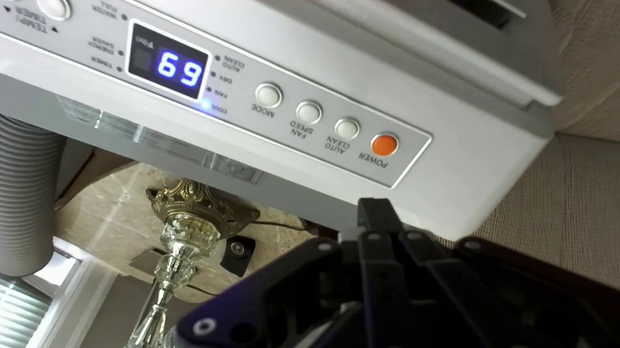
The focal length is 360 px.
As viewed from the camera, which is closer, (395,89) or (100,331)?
(395,89)

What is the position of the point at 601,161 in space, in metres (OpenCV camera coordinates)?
(0.552, -0.029, 0.678)

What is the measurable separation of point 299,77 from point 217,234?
54.2cm

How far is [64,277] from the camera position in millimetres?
1098

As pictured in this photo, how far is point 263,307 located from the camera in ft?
0.302

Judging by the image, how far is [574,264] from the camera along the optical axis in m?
0.619

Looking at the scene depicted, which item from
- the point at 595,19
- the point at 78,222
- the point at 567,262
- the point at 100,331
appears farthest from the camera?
the point at 100,331

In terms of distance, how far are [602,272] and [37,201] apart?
3.536 ft

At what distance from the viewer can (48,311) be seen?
102.9cm

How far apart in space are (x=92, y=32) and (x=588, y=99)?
2.423ft

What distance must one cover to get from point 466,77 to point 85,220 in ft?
3.032

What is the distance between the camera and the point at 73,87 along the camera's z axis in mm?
206

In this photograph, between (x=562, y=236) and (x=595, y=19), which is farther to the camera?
(x=562, y=236)

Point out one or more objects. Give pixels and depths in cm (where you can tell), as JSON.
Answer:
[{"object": "glass lamp", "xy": [189, 232]}, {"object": "orange power button", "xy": [384, 144], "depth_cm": 22.4}, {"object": "ribbed hose", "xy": [27, 193], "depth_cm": 69.8}]

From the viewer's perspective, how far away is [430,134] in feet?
0.722

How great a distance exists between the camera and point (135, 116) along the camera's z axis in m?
0.218

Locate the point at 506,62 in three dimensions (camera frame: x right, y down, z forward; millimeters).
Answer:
(110, -65, 201)

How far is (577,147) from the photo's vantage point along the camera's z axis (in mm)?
688
